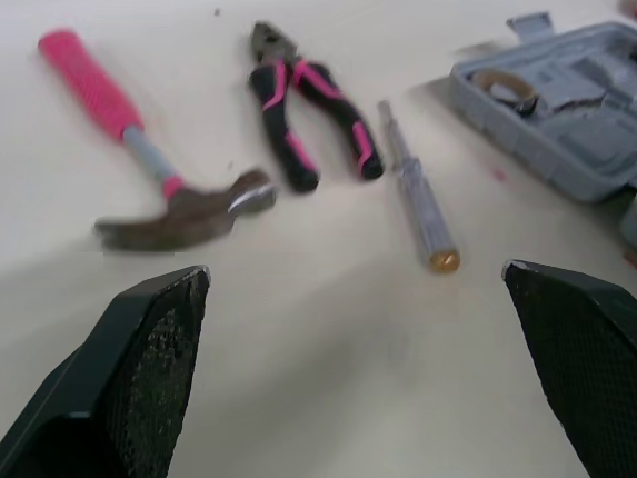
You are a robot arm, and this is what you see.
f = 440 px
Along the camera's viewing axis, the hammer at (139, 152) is 7.7 in out.
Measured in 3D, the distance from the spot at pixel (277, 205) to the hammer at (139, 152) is 2.6 in.
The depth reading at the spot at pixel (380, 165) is 8.1 in.
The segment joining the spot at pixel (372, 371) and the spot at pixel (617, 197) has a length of 6.5 in.
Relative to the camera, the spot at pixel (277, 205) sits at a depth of 7.5 in.
